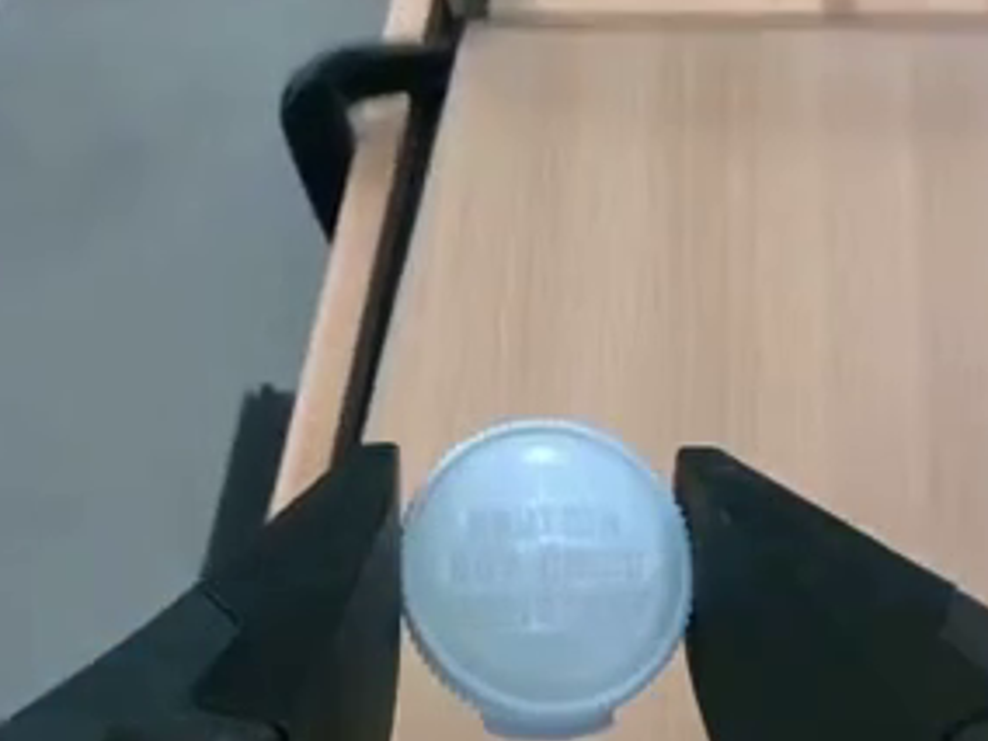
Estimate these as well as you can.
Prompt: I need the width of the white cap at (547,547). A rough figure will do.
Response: Best guess: 26 mm.

